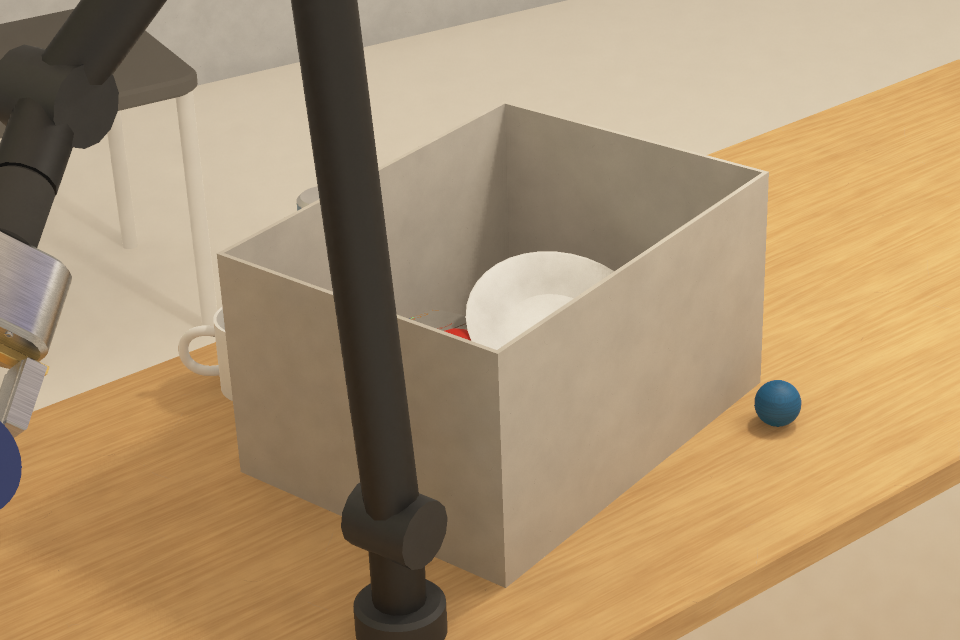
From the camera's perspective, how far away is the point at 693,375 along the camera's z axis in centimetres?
176.1

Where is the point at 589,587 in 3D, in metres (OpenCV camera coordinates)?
(0.089, 0.218, 1.599)

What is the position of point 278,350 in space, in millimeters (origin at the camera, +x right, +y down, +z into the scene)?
(-170, 26, 1662)

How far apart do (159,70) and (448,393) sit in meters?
1.693

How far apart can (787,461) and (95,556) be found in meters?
0.610

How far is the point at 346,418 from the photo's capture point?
5.388ft

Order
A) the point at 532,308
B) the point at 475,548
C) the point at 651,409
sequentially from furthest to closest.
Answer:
1. the point at 532,308
2. the point at 651,409
3. the point at 475,548

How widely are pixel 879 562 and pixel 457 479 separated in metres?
1.240

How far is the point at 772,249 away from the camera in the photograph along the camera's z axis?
2.117 m

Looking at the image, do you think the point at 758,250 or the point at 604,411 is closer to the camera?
the point at 604,411

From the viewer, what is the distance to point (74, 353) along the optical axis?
128.21 inches

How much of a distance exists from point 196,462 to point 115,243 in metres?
1.895

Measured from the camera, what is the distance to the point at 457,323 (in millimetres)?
1842

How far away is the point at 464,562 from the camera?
1622mm

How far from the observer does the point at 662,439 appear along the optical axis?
174.7 centimetres

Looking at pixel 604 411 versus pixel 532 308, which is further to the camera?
pixel 532 308

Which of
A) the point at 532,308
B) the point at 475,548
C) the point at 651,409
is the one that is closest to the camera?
the point at 475,548

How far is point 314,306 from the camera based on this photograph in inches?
63.36

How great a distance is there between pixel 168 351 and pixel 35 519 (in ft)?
5.084

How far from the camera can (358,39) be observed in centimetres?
127.7

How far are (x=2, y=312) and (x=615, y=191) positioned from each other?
85.2 cm

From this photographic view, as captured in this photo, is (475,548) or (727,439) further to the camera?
(727,439)

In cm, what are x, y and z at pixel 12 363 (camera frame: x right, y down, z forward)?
(-27.8, 2.6, 116.9)
